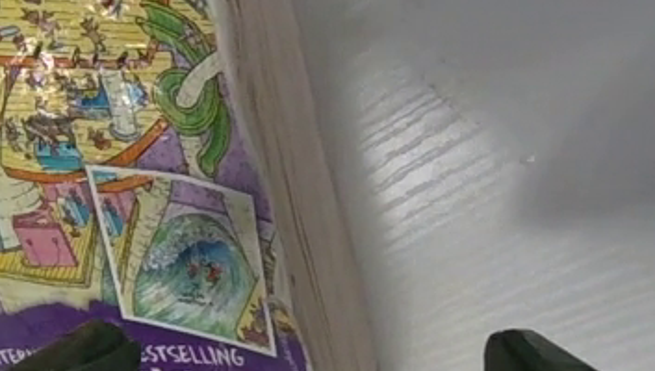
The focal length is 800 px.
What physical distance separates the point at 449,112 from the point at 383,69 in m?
0.02

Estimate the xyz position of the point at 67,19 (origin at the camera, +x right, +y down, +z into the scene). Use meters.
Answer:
(-0.045, -0.029, 0.142)

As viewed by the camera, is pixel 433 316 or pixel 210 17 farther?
pixel 433 316

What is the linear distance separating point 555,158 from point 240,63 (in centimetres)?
6.7

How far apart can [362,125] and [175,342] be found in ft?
0.20

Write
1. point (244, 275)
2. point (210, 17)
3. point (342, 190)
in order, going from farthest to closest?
point (342, 190) → point (244, 275) → point (210, 17)

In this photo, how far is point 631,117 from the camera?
0.501 feet

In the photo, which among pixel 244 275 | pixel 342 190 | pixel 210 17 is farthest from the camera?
pixel 342 190

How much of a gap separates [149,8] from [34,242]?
0.07 metres

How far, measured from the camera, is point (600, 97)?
0.15 metres

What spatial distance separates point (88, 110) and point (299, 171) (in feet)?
0.14

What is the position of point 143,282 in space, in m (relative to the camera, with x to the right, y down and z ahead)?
(-0.039, 0.021, 0.168)

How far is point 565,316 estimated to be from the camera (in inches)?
7.02

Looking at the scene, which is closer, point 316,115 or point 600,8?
point 600,8

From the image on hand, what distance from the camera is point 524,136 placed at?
0.16 m

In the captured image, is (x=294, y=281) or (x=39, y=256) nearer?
(x=294, y=281)

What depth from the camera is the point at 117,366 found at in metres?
0.14

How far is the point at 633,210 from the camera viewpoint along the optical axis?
16.2 centimetres

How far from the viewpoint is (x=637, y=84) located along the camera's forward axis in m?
0.15

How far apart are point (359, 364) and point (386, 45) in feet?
0.24

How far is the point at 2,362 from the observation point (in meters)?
0.20

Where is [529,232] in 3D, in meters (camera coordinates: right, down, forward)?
(0.043, 0.010, 0.170)

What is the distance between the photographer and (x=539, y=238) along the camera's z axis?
17.0cm
